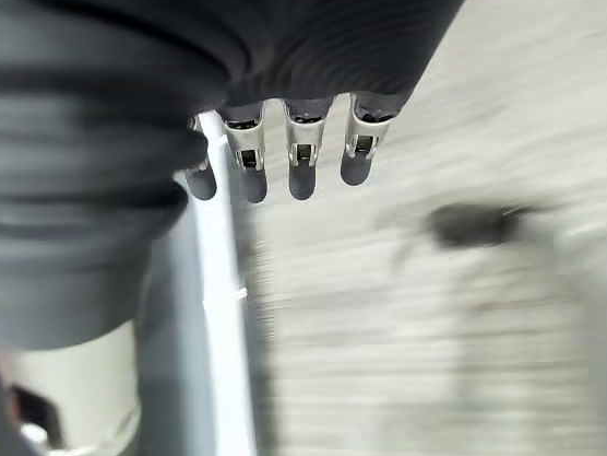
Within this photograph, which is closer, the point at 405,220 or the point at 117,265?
the point at 117,265

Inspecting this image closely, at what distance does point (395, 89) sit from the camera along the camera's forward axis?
0.086m

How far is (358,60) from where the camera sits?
0.075 meters

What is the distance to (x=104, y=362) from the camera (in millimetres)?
112

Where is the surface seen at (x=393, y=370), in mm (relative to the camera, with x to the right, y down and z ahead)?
(164, 261, 641)

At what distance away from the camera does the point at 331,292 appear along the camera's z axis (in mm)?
680

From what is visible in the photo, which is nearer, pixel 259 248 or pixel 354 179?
pixel 354 179

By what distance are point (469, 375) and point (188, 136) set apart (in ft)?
2.198

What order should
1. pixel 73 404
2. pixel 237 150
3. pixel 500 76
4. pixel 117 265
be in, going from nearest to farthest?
pixel 117 265 < pixel 73 404 < pixel 237 150 < pixel 500 76

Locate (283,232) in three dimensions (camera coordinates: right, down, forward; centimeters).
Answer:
(-4.3, 0.9, 71.4)

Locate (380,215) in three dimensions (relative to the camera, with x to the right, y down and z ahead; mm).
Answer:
(139, -21, 642)

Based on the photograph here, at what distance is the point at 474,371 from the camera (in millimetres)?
597

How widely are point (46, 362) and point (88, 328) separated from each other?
1.16 inches

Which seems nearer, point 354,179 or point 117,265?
point 117,265

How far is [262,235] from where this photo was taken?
0.711m

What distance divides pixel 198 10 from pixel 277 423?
0.802m

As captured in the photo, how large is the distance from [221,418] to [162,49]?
2.218 ft

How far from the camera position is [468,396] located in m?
0.600

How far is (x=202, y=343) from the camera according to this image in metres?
0.612

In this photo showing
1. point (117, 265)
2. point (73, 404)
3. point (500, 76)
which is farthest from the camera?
point (500, 76)

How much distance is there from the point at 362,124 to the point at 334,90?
4.2 centimetres

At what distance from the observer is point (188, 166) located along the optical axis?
7.0 cm
